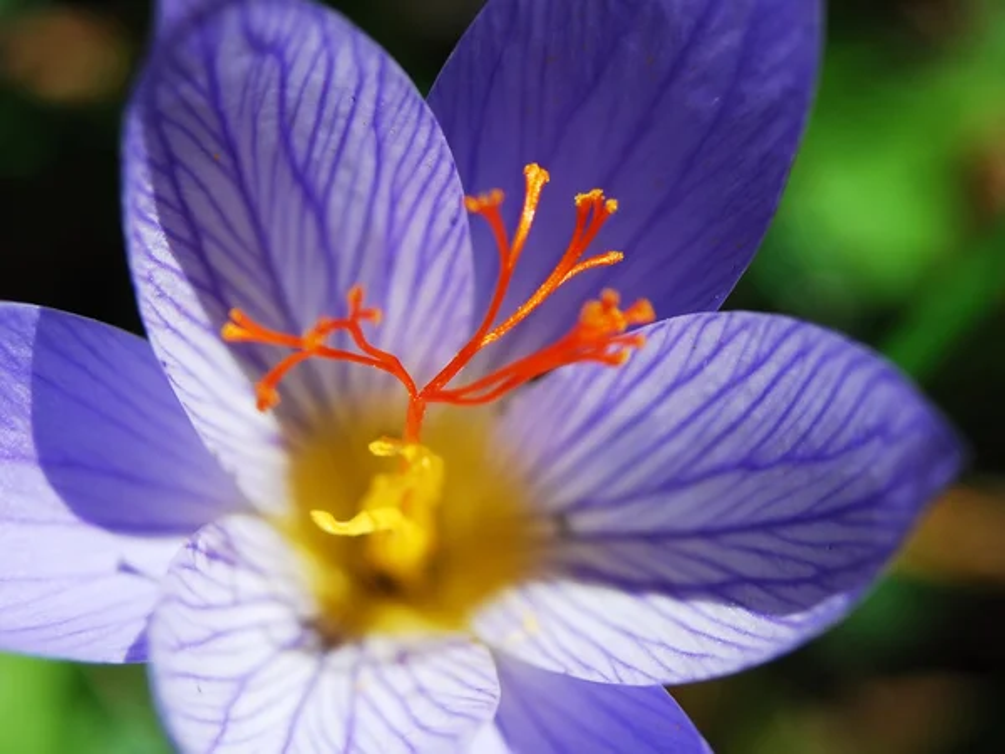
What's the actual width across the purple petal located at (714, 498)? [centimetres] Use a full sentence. Edge to edge, the purple petal located at (714, 498) spans 1.6 cm.
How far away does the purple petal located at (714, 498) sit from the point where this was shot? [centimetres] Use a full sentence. The purple petal located at (714, 498) lies at roughly 11.7 cm from the camera.
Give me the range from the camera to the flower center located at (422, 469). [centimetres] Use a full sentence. Looking through the camera, the flower center located at (422, 469) is about 12.5 cm away.
